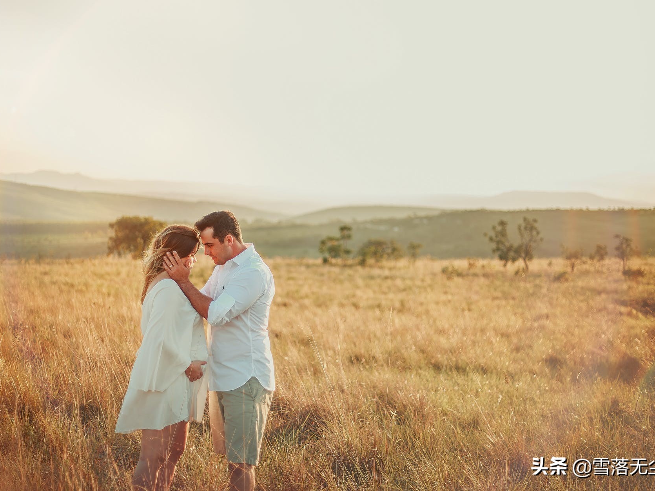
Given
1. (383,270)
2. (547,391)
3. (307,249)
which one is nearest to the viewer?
(547,391)

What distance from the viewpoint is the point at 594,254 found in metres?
20.9

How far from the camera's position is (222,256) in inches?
118

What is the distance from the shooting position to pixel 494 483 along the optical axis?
3.29 metres

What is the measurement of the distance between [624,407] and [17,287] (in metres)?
10.9

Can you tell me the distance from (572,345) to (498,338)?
1.23 m

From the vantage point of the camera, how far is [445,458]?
3.58 meters

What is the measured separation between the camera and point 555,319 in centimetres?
1016

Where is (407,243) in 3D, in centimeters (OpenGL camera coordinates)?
(1413, 33, -7449)

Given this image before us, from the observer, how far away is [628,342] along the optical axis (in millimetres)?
7461

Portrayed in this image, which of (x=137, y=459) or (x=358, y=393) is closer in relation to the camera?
(x=137, y=459)

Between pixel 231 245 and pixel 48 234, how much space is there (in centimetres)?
2520

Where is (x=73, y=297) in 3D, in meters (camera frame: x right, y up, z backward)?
(-5.32, -1.08, -8.57)

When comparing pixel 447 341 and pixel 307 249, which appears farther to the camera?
pixel 307 249

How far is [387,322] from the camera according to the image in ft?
30.8

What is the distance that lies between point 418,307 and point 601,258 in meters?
12.9

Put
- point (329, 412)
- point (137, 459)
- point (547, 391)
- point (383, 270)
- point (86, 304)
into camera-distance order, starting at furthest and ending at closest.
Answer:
point (383, 270) > point (86, 304) > point (547, 391) > point (329, 412) > point (137, 459)

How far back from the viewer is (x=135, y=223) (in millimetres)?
26050

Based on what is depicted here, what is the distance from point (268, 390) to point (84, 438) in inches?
69.0

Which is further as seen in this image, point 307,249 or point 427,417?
point 307,249

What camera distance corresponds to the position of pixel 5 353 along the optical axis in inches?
199

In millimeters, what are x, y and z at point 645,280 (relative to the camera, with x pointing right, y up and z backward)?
(8734, -964, -11851)

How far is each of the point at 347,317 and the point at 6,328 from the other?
6558 mm
